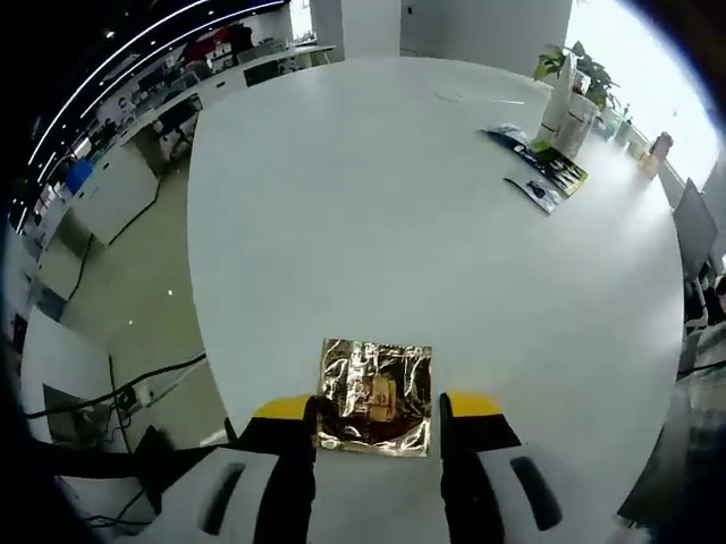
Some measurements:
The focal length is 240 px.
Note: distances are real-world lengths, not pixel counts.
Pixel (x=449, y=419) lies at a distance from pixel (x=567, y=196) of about 29.6 cm.
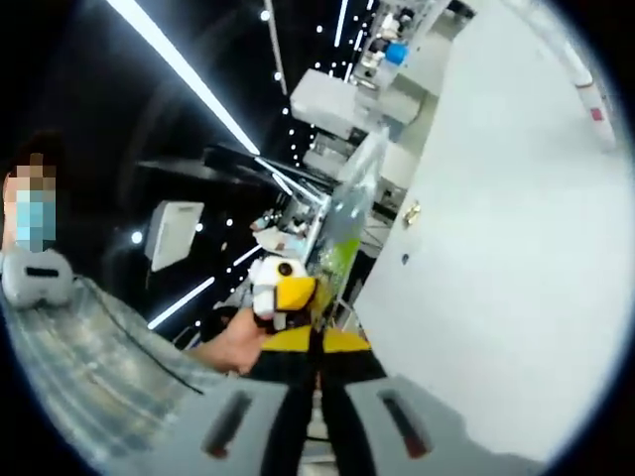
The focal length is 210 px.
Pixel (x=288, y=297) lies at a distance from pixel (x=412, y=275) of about 26.3 cm.
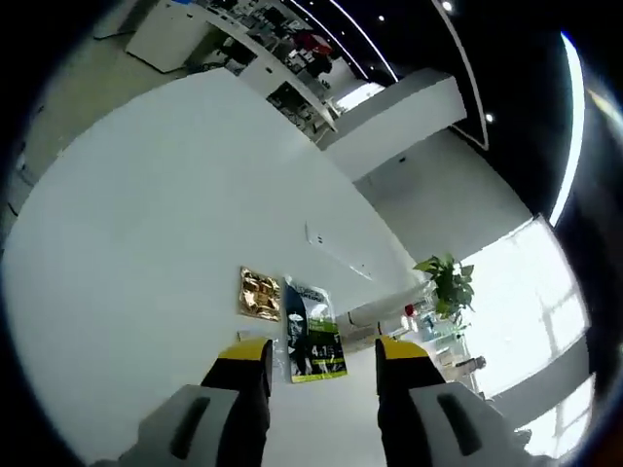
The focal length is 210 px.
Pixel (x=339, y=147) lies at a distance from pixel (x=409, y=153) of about 150.2 cm.
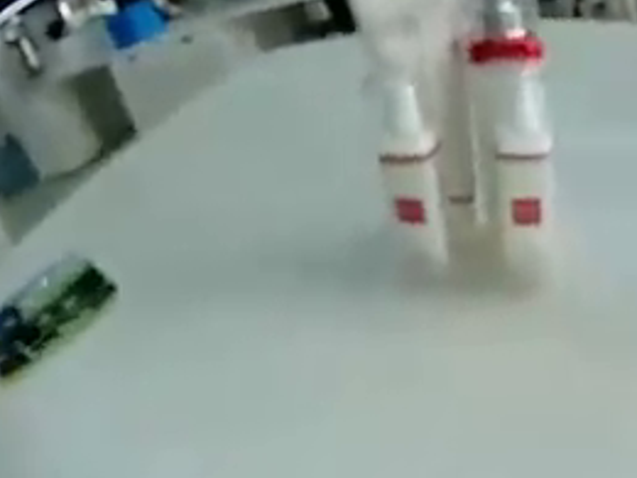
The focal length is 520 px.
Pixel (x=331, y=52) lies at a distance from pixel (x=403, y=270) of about 69.5 cm.
